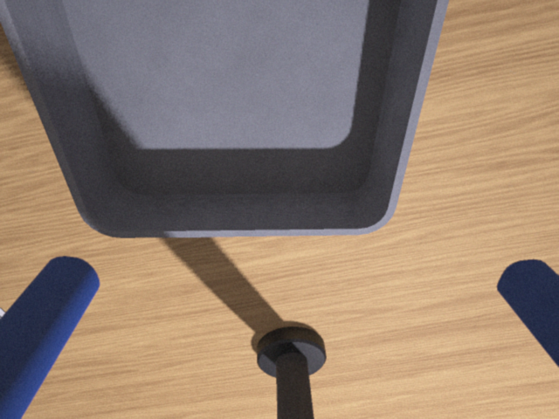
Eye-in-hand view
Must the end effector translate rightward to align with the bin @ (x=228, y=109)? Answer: no
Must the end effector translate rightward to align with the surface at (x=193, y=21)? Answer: no
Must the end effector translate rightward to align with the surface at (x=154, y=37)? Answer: no
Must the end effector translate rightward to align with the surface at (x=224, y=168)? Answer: no
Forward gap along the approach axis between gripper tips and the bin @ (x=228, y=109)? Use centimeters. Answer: 18.8 cm
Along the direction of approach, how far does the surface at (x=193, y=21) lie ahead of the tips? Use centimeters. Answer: 18.6 cm
